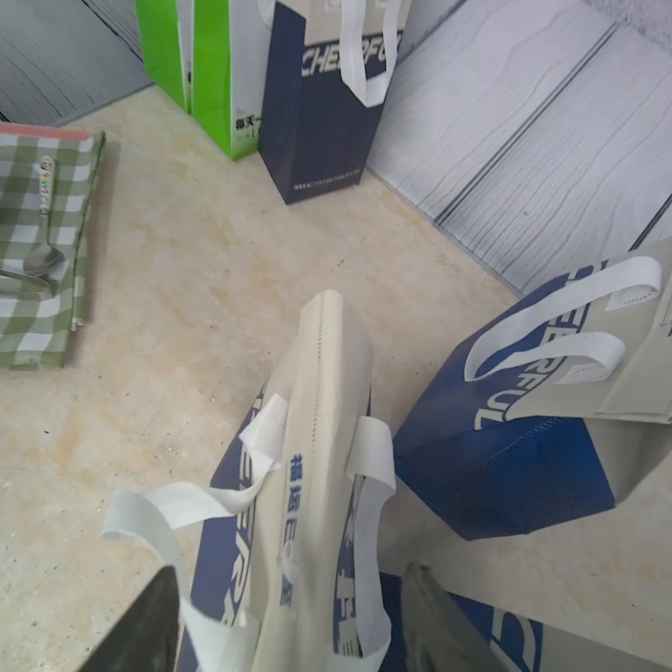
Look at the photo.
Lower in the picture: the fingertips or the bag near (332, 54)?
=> The fingertips
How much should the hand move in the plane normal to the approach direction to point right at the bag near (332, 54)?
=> 3.4cm to the right, 17.1cm up
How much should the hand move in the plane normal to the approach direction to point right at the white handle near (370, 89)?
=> 7.7cm to the right, 14.7cm up
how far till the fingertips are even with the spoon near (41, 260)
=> About 34.7cm
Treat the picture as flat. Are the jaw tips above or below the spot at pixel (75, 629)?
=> Above
